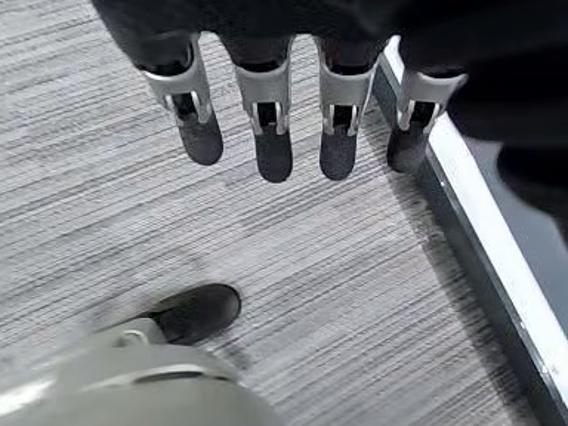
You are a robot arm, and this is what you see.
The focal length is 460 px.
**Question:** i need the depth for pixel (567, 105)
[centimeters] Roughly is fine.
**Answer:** Maybe 6cm.

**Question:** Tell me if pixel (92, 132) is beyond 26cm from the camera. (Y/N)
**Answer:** Y

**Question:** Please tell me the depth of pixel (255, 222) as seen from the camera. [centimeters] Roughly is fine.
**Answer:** 56cm.

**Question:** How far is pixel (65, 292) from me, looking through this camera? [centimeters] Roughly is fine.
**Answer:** Pixel (65, 292) sits about 51cm away.

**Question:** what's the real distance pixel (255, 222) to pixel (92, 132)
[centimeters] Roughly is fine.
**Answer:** Somewhere around 21cm.

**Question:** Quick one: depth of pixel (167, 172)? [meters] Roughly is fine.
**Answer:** I'd estimate 0.55m.

